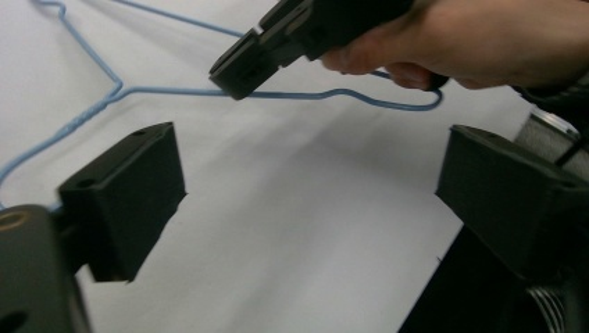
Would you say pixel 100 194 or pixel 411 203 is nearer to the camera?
pixel 100 194

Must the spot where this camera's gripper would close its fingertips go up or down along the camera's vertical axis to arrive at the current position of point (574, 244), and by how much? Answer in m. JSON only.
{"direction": "down", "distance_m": 0.021}

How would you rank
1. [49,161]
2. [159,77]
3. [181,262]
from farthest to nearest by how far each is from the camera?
[159,77]
[49,161]
[181,262]

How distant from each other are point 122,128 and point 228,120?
0.263ft

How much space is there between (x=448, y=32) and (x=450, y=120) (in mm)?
177

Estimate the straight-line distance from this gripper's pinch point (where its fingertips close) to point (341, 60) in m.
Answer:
0.082

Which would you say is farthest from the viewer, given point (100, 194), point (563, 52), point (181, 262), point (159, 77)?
point (159, 77)

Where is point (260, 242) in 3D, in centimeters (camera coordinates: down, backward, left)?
(5.0, -20.0, 2.3)

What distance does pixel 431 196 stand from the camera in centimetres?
24.5

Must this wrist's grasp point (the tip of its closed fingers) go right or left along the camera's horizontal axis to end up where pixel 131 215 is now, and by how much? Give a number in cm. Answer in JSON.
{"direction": "left", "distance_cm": 4.3}

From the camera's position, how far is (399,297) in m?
0.196

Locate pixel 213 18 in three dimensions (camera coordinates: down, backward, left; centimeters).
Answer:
(-16.1, -32.7, 8.9)

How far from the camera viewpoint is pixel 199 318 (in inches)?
6.69

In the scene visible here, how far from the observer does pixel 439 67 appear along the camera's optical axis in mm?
160

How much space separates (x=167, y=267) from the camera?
18.2cm

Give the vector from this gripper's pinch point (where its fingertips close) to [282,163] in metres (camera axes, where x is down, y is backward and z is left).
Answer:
(0.002, -0.130, 0.014)

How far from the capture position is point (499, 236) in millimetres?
76

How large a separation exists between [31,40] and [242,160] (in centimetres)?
22.0

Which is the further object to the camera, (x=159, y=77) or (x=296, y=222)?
(x=159, y=77)

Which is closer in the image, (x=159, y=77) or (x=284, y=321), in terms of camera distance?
(x=284, y=321)

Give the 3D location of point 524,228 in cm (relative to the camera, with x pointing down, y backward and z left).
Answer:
(1.4, -6.9, -5.3)

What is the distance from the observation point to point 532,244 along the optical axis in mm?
68

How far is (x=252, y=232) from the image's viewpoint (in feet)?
0.666

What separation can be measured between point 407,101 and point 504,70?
0.495ft

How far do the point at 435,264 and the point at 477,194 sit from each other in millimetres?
153

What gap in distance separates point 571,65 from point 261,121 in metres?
0.199

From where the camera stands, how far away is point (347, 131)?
0.882 ft
